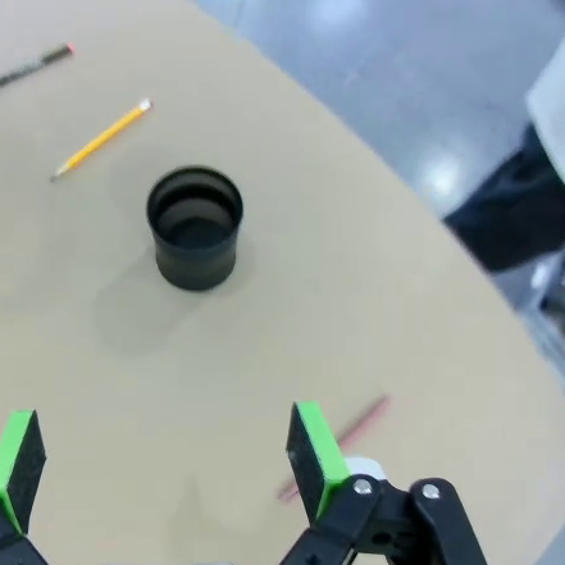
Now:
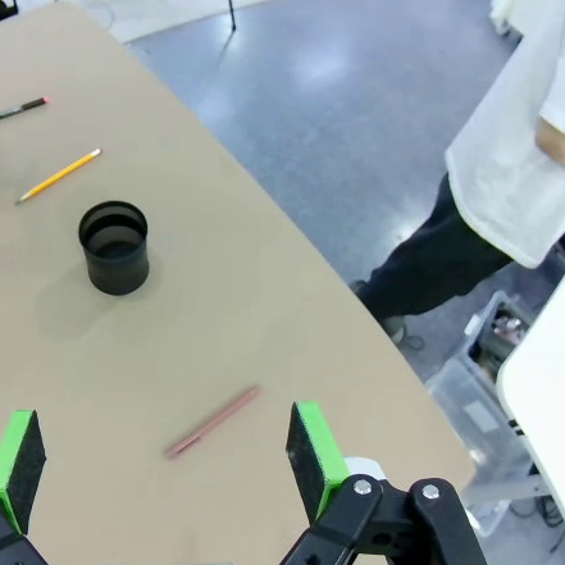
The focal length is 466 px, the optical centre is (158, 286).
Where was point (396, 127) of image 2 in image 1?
[437, 66]
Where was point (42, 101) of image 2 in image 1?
[67, 50]
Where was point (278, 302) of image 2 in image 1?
[398, 283]
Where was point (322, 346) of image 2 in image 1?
[452, 334]
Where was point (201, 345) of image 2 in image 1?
[313, 346]
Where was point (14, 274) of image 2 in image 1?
[59, 272]
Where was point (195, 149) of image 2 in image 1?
[269, 94]
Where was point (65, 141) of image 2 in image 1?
[104, 96]
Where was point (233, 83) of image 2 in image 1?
[262, 28]
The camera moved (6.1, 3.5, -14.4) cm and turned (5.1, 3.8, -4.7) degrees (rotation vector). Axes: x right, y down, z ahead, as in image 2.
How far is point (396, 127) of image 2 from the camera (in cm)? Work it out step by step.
Match in image 1: (437, 66)
Lens distortion: too large to triangulate
Depth by eye ≈ 202.1 cm
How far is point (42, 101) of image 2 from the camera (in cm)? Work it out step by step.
Match in image 1: (67, 50)
Lens distortion: too large to triangulate
Depth by eye ≈ 75.7 cm
